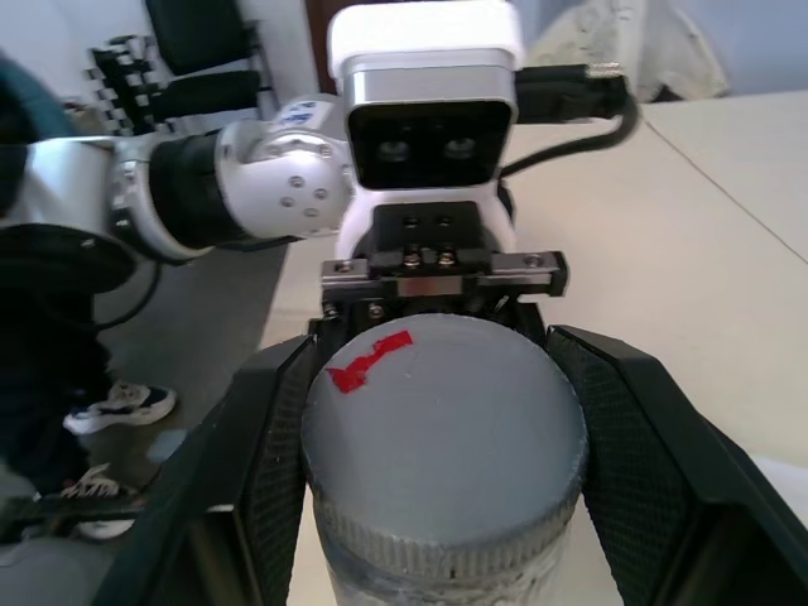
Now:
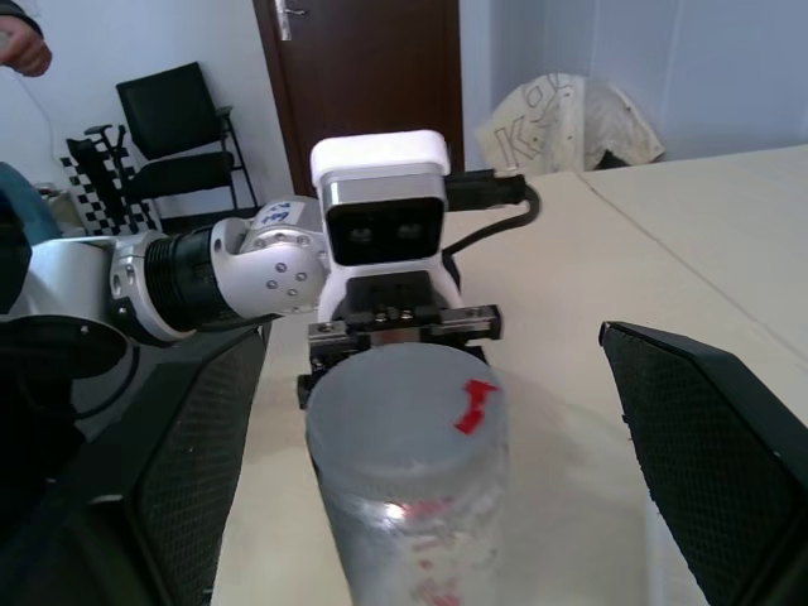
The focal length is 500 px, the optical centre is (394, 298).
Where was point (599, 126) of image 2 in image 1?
[658, 56]
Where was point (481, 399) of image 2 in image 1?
moved
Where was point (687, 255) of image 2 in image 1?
[751, 203]
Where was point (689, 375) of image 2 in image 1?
on the gripper
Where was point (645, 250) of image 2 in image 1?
[702, 194]
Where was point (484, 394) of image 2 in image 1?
moved
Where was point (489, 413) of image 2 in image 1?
moved
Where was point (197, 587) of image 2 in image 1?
on the gripper
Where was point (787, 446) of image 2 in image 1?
on the gripper
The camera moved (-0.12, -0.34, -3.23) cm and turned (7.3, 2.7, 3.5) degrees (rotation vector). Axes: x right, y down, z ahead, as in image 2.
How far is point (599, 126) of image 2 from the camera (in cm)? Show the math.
Same point in image 1: (658, 56)
Lens distortion: small
Without the rotation = (658, 56) rotated by (-7.3, -2.7, -3.5) degrees = (604, 121)
Shift in x = 604 - 599 = 5 px, too small to triangulate
Depth by eye ≈ 114.9 cm
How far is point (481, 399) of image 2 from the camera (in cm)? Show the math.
Same point in image 1: it moved, so can't triangulate
Depth by eye ≈ 11.6 cm
